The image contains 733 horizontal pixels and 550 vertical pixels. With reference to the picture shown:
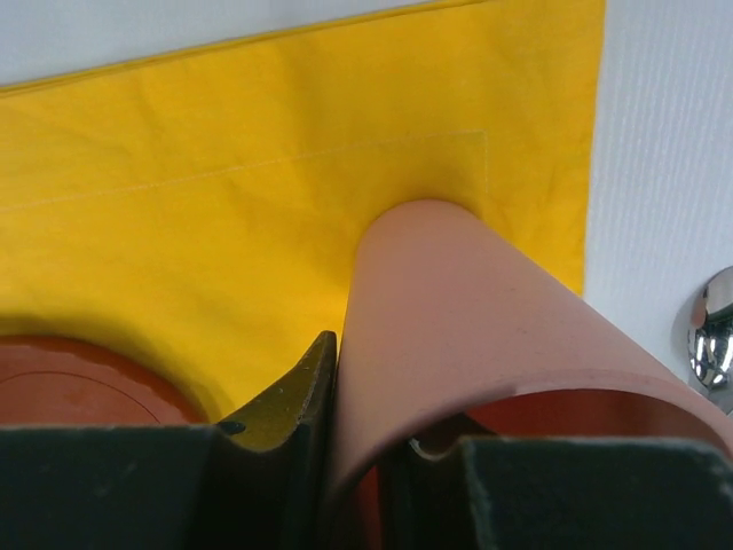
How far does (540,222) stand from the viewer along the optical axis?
19.1 cm

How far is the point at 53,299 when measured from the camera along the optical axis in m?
0.21

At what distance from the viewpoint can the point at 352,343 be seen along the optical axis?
112 millimetres

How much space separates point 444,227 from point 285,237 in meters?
0.07

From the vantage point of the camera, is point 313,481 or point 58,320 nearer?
point 313,481

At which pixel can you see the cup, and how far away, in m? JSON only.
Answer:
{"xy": [458, 309], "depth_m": 0.097}

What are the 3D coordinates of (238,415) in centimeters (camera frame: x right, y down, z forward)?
(-2.3, 2.5, 8.2)

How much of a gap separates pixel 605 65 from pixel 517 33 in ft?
0.12

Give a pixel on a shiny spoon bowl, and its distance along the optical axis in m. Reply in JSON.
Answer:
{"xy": [710, 332], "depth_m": 0.220}

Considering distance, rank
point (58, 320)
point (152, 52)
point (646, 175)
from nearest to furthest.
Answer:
1. point (152, 52)
2. point (646, 175)
3. point (58, 320)

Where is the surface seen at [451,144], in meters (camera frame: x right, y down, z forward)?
(0.033, -0.052, 0.174)

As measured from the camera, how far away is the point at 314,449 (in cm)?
6.9

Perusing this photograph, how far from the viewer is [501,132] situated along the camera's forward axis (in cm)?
17.2

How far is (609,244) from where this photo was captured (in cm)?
19.8

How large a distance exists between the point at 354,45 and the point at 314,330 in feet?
0.41

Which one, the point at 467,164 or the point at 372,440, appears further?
the point at 467,164

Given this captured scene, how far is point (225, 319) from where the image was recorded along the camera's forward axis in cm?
21.4

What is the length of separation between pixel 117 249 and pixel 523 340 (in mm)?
179

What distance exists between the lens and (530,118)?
0.556 ft
